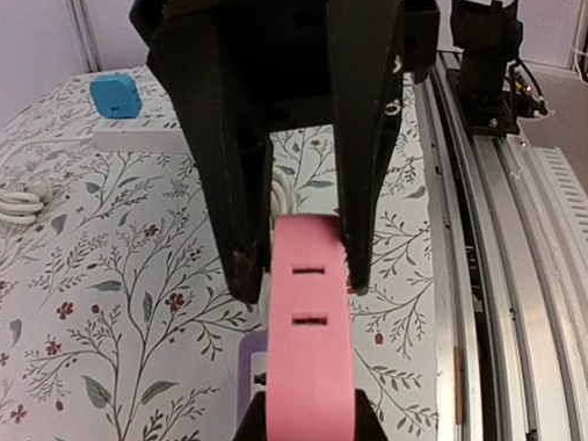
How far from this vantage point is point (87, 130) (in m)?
0.516

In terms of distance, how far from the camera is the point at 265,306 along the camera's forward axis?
27.1 centimetres

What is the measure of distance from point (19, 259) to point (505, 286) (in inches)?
16.94

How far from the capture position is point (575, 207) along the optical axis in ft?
1.025

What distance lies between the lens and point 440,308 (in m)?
0.258

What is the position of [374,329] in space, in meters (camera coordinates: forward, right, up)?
(0.250, 0.052, -0.071)

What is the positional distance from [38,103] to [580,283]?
871mm

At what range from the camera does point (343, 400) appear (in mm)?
68

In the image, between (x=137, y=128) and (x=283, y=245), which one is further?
(x=137, y=128)

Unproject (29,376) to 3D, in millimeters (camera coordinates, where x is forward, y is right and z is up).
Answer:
(230, -193, -115)

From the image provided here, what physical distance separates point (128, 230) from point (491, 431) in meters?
0.331

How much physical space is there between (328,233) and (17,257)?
1.199ft

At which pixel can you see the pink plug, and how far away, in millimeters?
(311, 374), 70 millimeters

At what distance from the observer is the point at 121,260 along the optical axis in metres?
0.314

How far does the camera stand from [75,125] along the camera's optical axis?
535mm

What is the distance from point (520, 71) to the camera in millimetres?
547

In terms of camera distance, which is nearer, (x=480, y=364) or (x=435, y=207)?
(x=480, y=364)

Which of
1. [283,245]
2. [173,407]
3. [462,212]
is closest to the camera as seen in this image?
[283,245]
